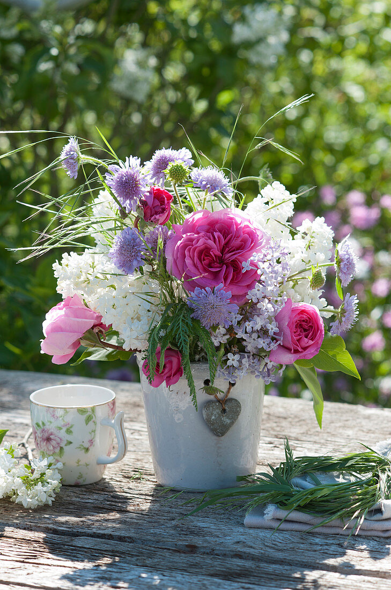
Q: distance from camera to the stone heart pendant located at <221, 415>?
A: 98.8 cm
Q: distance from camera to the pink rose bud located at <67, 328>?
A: 98.6 cm
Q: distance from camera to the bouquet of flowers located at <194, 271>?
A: 91.2 cm
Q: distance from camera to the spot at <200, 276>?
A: 91.1 cm
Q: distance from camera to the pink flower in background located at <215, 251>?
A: 91.9 cm
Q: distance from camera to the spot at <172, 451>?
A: 100.7 cm
